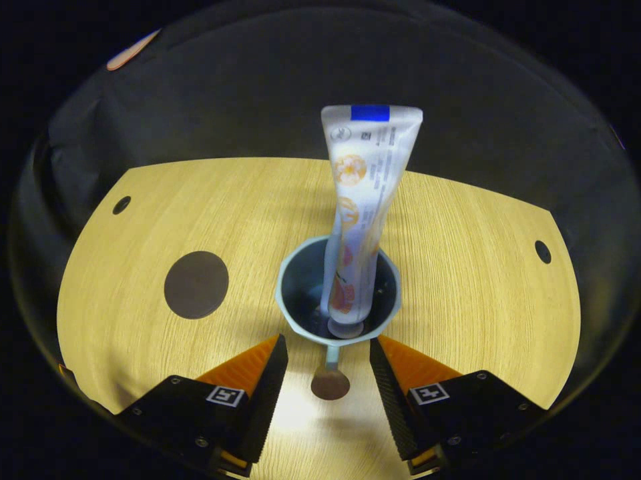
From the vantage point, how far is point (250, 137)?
0.31m

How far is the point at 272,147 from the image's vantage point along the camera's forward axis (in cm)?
33.0

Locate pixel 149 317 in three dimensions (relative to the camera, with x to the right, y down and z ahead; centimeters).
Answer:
(-22.4, 11.2, 19.3)

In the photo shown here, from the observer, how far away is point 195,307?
0.21 meters

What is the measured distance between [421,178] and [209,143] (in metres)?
0.40

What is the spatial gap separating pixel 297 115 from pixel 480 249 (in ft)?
1.15

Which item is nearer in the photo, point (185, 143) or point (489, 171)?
point (489, 171)

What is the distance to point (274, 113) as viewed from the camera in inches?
9.97

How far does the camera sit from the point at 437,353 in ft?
0.60

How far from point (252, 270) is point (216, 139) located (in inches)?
11.15

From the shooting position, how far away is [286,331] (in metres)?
0.20

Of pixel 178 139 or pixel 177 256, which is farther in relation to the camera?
pixel 178 139

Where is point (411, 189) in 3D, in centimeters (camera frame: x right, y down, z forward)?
(14.9, -9.6, 31.9)

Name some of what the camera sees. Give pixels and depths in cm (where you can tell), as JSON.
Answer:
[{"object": "cup", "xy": [296, 293]}, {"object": "toothpaste", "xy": [362, 200]}, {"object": "dark round coaster", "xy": [196, 285], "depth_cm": 22.5}, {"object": "wooden counter", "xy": [115, 320]}]

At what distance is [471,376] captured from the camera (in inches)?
2.38

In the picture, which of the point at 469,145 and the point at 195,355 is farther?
the point at 469,145

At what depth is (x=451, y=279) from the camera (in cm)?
23.5

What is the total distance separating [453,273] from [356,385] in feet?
0.65
